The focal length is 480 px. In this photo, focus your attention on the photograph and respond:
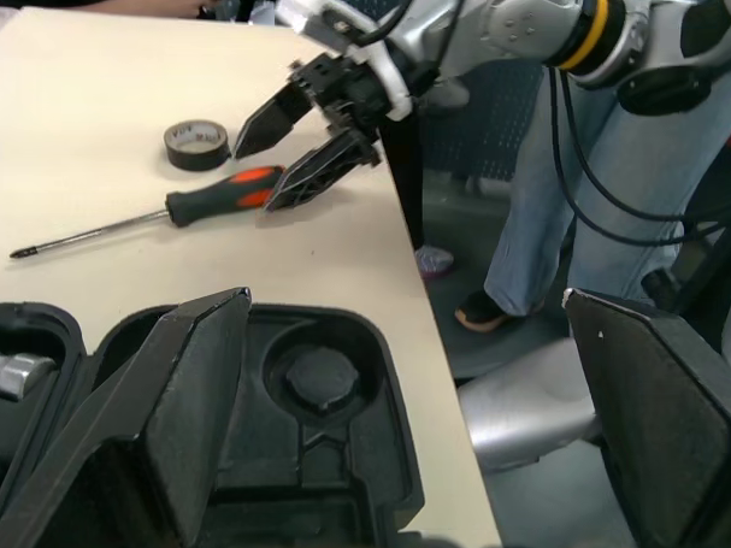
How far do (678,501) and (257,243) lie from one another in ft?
0.95

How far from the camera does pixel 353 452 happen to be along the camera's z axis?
203mm

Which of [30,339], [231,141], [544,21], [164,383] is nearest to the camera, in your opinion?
[164,383]

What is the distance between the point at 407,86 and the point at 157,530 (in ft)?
1.03

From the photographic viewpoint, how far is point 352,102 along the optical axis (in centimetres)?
33.0

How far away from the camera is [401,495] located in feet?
0.62

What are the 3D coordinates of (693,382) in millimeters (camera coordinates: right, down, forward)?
(46, 15, 65)

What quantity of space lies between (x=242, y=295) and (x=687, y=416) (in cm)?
8.1

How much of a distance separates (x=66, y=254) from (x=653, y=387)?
31.7cm

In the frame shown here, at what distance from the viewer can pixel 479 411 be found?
45.9cm

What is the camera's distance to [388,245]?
340mm

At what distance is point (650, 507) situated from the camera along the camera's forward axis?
0.240 ft

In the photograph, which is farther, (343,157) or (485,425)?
(485,425)

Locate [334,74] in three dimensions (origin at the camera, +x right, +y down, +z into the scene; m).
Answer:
(-0.022, -0.139, 0.330)

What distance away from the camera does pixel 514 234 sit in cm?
104.4

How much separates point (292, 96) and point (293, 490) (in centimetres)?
29.1

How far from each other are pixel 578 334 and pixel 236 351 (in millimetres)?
72

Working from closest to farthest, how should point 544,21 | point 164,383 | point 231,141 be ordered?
1. point 164,383
2. point 544,21
3. point 231,141

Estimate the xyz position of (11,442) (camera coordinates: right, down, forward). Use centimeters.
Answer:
(-14.3, 6.8, 19.0)

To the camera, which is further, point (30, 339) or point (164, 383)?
point (30, 339)

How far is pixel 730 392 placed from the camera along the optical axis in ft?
0.21

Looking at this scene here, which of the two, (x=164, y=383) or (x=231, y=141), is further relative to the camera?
(x=231, y=141)

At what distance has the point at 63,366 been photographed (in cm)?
21.3
